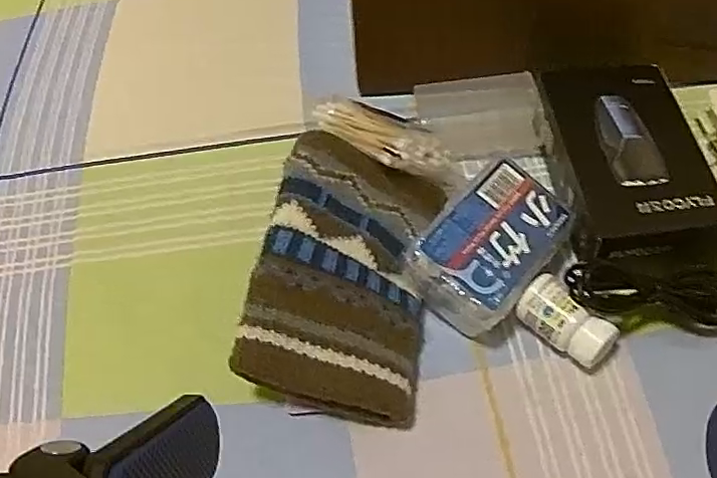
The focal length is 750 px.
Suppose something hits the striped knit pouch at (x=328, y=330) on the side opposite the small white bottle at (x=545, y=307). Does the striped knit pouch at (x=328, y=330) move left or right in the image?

Right

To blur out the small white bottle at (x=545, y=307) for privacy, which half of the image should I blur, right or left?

Right

